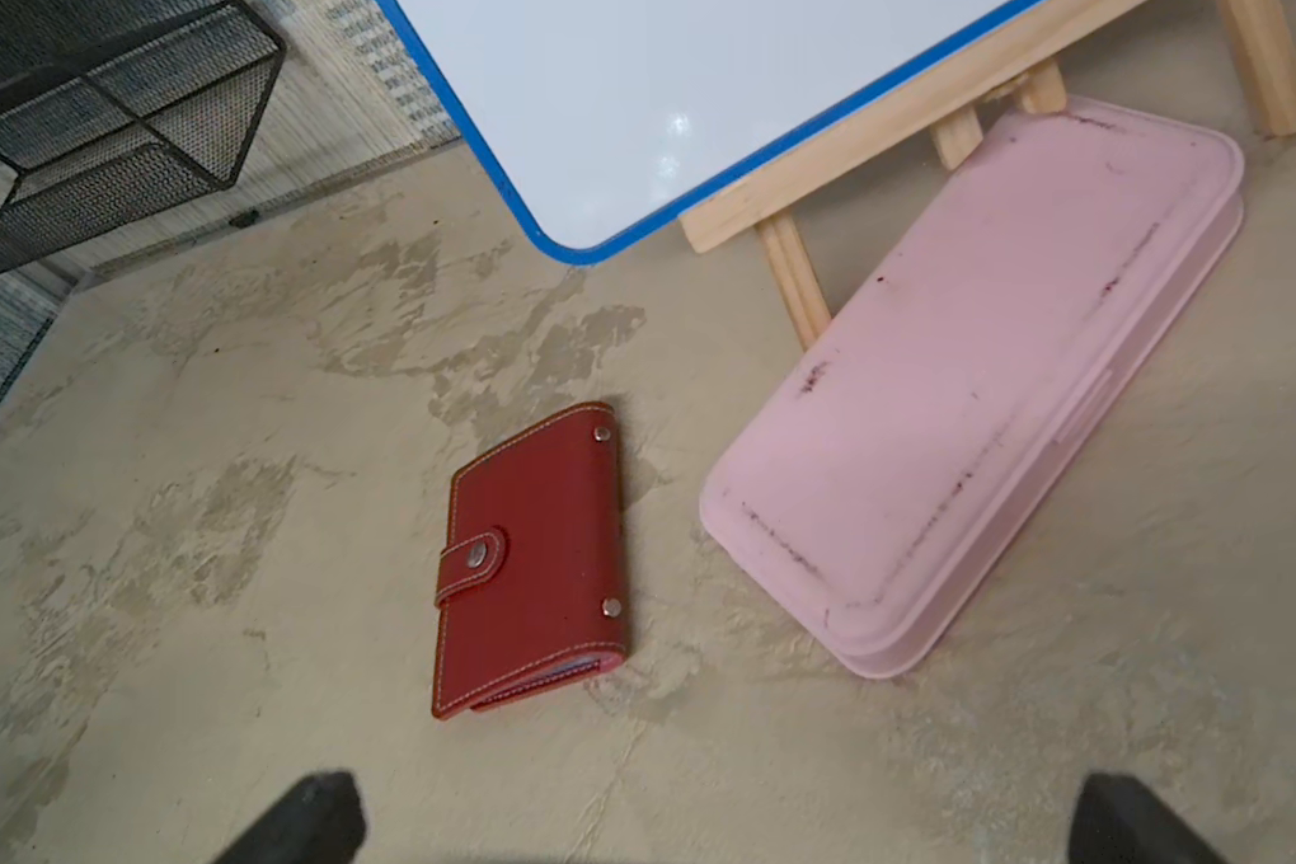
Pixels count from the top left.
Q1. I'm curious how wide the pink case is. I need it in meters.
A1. 0.089 m

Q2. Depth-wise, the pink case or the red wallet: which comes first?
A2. the pink case

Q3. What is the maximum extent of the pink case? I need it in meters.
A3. 0.200 m

